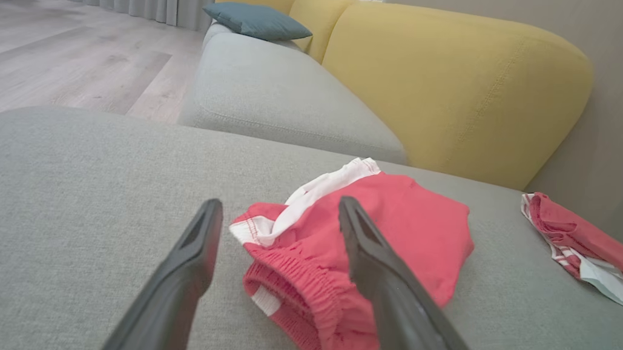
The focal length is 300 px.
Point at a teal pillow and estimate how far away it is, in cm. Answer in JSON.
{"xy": [252, 20], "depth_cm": 157.4}
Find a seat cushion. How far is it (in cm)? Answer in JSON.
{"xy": [45, 203], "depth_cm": 24.2}
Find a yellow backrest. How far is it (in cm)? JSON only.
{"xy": [473, 82], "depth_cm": 64.9}
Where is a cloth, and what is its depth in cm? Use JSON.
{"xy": [298, 285], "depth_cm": 16.2}
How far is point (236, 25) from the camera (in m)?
1.558
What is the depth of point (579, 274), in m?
0.343
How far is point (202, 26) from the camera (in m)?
3.425
